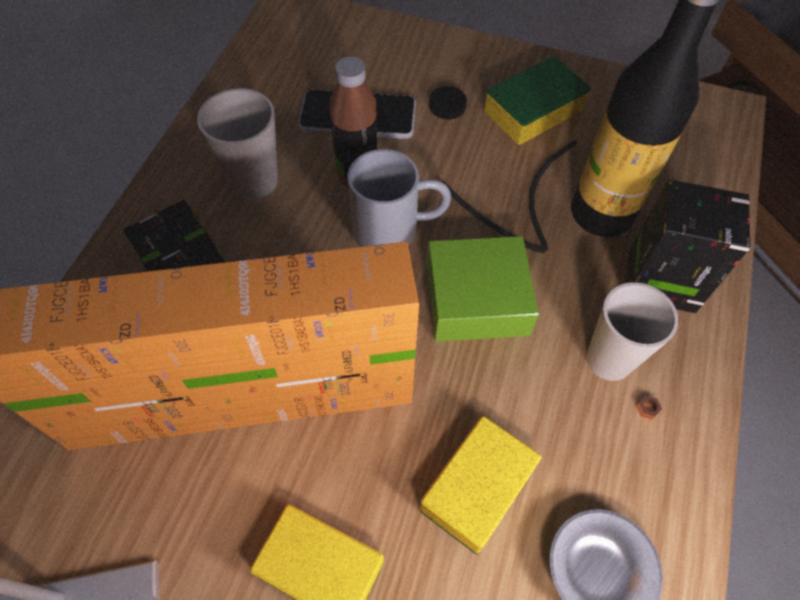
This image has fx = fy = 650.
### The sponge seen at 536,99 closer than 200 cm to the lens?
yes

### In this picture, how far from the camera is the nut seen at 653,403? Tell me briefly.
It's roughly 64.9 cm from the lens.

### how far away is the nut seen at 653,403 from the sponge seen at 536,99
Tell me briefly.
~39.8 cm

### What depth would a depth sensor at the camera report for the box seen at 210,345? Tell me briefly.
Its depth is about 48.6 cm.

